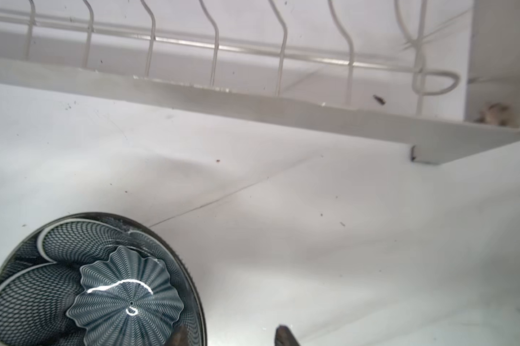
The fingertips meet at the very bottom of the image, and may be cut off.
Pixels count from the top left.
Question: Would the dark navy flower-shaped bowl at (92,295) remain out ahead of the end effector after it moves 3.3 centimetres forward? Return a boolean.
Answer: true

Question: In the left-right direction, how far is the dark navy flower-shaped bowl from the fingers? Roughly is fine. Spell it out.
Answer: left nine centimetres

